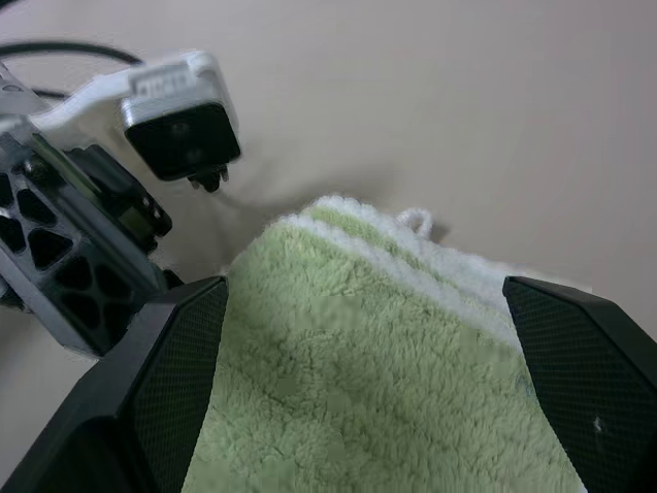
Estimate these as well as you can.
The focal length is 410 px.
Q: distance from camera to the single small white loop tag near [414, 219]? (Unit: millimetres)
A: 196 millimetres
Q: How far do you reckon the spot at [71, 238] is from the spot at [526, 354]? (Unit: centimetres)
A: 11.7 centimetres
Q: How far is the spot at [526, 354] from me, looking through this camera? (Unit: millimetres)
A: 94 millimetres
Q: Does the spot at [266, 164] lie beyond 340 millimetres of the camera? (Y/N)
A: N
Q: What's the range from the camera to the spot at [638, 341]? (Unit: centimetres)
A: 6.7 centimetres
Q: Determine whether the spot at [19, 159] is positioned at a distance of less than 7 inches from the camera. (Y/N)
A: Y
